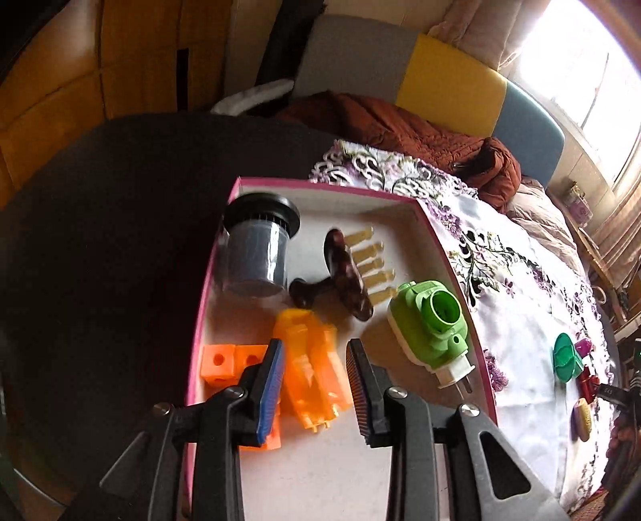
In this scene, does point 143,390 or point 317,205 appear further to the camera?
point 317,205

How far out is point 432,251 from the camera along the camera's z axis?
0.213 m

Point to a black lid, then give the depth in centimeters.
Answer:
[262, 204], 15.9 centimeters

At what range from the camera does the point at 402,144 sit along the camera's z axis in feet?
1.623

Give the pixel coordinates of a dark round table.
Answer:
[99,241]

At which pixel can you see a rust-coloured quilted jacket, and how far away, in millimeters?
(401, 128), 552 millimeters

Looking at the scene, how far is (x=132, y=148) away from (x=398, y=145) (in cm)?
55.0

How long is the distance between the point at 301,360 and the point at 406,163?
32.9 cm

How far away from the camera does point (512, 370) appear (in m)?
0.176

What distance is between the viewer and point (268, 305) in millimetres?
170

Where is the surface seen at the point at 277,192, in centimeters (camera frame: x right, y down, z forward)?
(-3.6, -8.2, 22.0)

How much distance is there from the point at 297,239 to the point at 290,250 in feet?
0.051

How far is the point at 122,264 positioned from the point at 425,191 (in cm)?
37.6

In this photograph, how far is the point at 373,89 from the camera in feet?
2.147

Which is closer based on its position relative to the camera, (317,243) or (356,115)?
(317,243)

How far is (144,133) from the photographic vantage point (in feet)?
1.029

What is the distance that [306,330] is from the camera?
0.464 ft

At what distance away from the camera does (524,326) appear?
0.701 ft

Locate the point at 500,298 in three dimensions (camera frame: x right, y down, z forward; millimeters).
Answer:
(216, 21, 226)

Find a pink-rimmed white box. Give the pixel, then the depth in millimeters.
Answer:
[407, 240], 238 millimeters

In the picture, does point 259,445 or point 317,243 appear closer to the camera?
point 259,445
